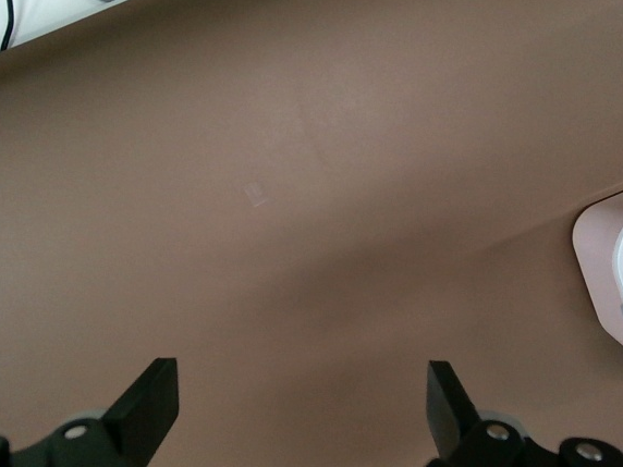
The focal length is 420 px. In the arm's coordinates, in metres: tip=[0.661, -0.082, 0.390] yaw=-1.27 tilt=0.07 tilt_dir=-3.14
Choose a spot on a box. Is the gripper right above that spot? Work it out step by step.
Box: pixel (605, 271)
Where the gripper would land: (329, 211)
Gap right in the picture ~ 0.301 m
Gap up in the picture ~ -0.055 m
Picture right, in the arm's axes = (cos(yaw), sin(yaw)) = (cos(-1.27), sin(-1.27)) = (0.296, -0.955)
Picture up, in the arm's axes = (-sin(yaw), cos(yaw)) = (0.955, 0.296)
Move = gap right * picture right + gap up * picture up = 0.301 * (0.296, -0.955) + (-0.055) * (0.955, 0.296) = (0.037, -0.304) m
Target = tip + move = (0.661, -0.082) + (0.037, -0.304) = (0.698, -0.386) m
Length of the move = sqrt(0.037**2 + (-0.304)**2) = 0.306 m
Lined up (within 0.02 m)? 0.306 >= 0.02, so no
